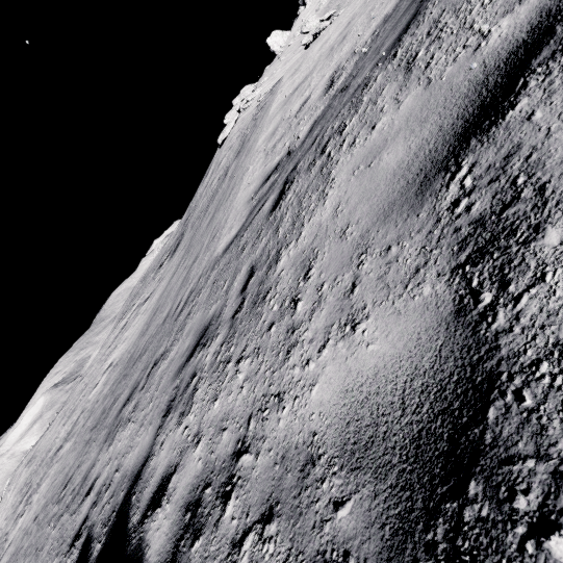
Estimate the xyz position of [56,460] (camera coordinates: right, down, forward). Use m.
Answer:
(-10.29, 8.22, 15.07)

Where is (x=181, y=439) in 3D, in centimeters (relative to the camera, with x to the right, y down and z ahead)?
(-99, 157, 324)

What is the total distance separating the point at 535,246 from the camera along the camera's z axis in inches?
44.1

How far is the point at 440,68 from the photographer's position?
232cm

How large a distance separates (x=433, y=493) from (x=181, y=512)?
2.15 metres

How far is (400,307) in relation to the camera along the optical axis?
5.02ft

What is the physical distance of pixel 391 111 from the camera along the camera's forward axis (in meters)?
2.67

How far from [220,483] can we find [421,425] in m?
1.59

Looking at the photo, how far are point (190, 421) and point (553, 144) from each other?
3363 millimetres

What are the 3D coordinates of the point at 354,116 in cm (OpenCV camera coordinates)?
(74, -167, 345)

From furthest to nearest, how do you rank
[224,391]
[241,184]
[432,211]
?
[241,184]
[224,391]
[432,211]

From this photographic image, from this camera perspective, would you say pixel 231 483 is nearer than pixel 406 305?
No

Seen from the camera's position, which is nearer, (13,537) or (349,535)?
(349,535)

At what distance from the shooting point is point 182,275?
11.2m

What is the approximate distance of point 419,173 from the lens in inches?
75.7

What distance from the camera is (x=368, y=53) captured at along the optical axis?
220 inches

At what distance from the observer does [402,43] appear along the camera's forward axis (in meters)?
3.26

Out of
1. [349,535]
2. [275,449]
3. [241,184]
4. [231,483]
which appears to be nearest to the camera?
[349,535]

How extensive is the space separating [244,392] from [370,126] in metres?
2.45

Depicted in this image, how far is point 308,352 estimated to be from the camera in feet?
6.63

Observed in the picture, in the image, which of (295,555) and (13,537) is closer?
(295,555)

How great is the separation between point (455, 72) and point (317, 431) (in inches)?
90.4

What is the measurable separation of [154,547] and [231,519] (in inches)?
46.6
